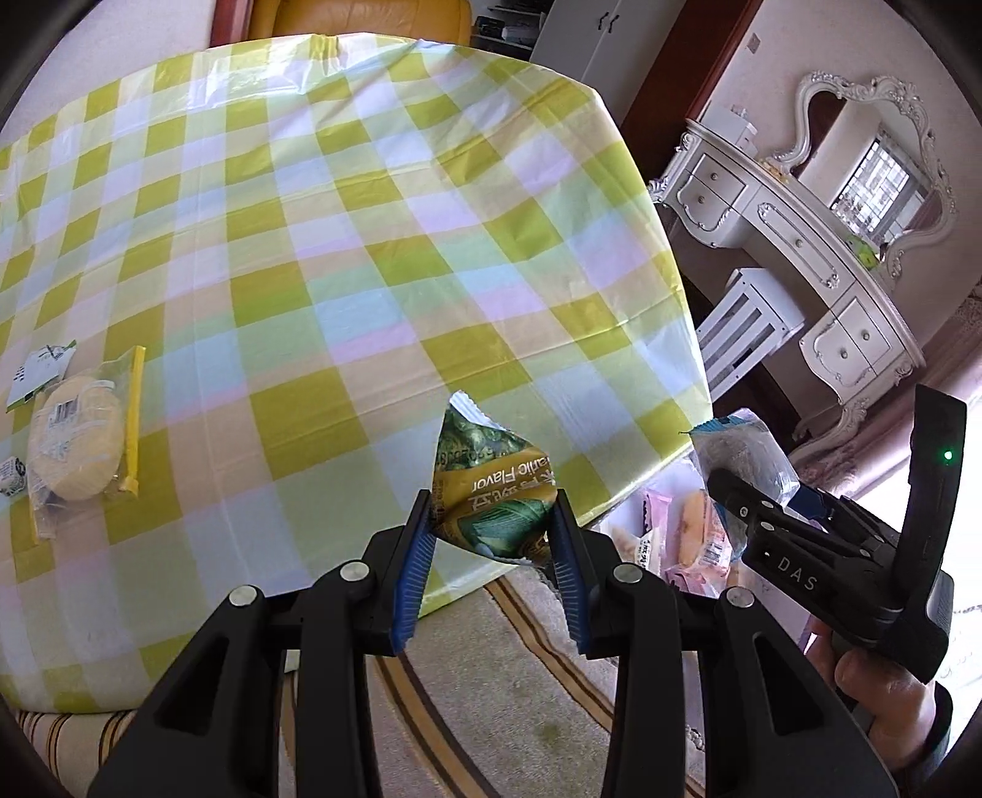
estimated width of the green pea bag (centimetres): 3.7
the table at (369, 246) z distance from camera (centimetres): 27.4
